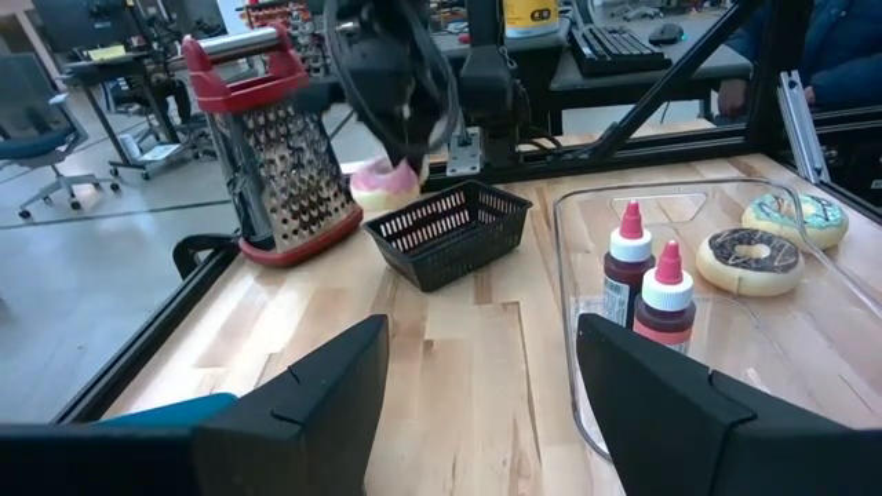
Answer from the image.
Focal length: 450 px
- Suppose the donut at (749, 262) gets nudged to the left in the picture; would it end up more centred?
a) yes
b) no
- a) yes
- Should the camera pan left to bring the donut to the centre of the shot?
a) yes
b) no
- b) no
